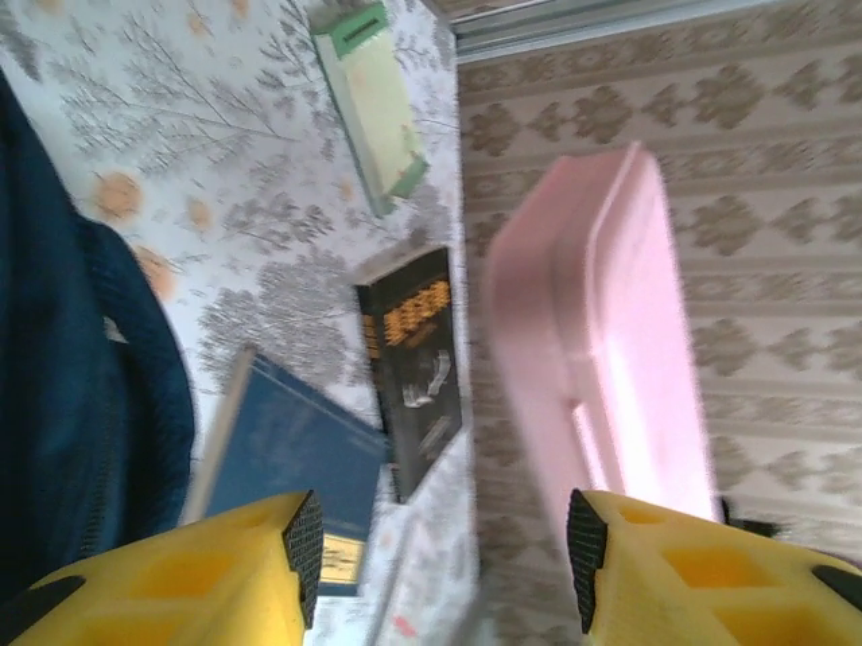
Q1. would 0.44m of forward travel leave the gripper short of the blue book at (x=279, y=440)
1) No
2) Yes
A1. 1

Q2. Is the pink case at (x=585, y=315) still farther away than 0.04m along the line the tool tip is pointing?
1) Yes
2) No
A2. 2

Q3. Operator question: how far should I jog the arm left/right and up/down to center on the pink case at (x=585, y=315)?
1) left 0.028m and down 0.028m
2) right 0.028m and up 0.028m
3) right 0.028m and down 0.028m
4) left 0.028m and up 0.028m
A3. 2

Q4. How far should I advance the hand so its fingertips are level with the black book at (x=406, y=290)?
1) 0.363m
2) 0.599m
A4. 1

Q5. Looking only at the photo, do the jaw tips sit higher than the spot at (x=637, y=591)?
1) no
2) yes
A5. 2

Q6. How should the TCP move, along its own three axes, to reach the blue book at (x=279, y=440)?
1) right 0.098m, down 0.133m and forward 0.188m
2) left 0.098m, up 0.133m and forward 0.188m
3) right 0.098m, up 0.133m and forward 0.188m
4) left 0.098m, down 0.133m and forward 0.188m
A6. 4

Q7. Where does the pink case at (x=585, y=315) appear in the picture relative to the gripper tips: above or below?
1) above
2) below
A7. 1

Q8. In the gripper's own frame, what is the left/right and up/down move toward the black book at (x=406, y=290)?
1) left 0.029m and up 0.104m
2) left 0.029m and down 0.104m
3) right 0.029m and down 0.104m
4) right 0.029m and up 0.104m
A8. 2

